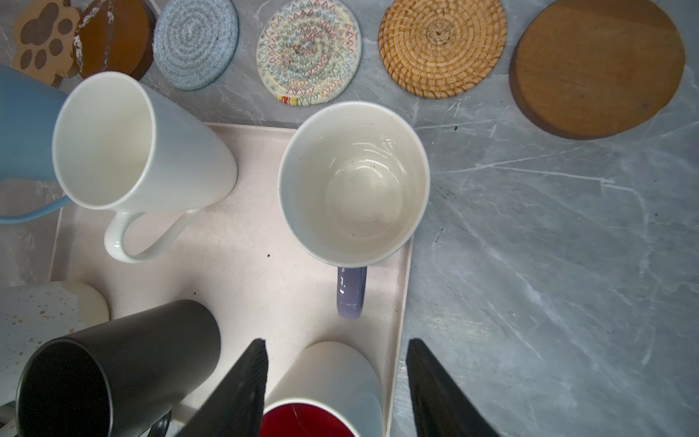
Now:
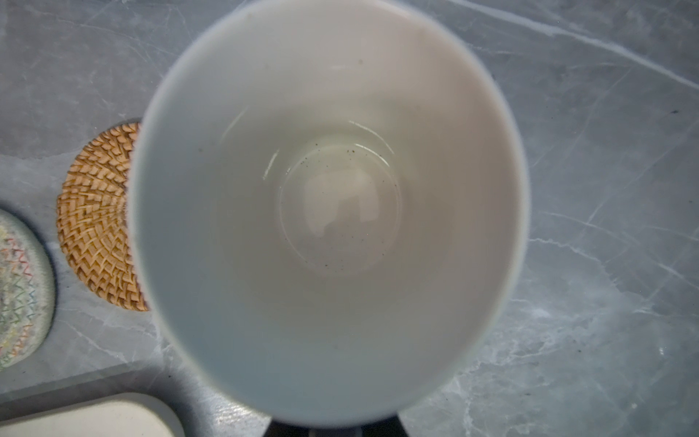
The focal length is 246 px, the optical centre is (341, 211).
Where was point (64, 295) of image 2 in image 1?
[360, 73]
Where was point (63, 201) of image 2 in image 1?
[391, 11]
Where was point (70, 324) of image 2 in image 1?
[356, 93]
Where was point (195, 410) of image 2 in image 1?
hidden
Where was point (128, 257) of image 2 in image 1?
[419, 57]
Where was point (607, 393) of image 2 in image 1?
out of view
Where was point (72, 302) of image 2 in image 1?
[363, 79]
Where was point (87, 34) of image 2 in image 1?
out of view
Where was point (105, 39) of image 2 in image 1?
out of view
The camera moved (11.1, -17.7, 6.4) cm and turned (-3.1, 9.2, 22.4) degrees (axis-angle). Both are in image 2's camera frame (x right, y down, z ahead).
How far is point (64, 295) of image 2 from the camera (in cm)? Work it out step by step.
Same point in image 1: (360, 73)
Lens distortion: small, but non-square pixels can throw off triangulation
Depth ≈ 15.9 cm
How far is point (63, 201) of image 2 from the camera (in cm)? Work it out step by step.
Same point in image 1: (391, 11)
Lens distortion: small, but non-square pixels can throw off triangulation
Depth ≈ 15.2 cm
